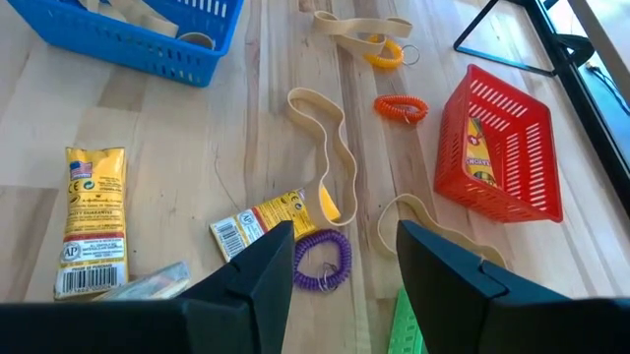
Input: Would someone who claims the blue basket at (129, 35) lies right of the image centre be mistaken?
Output: yes
Input: Pulling the blue basket at (129, 35) to centre it in the picture: is the leading edge its right or left side?
Output: right
